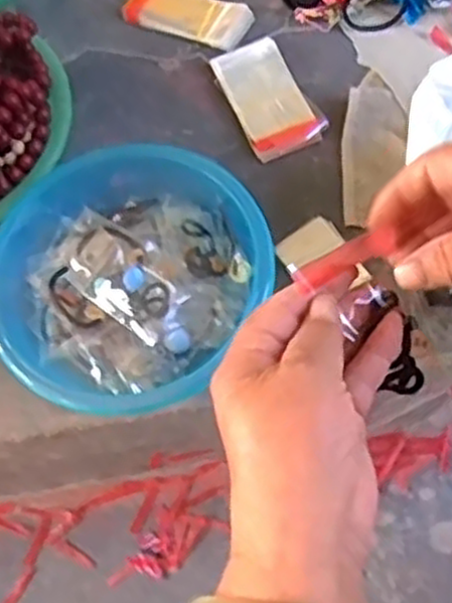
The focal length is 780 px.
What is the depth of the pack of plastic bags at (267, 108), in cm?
74.1
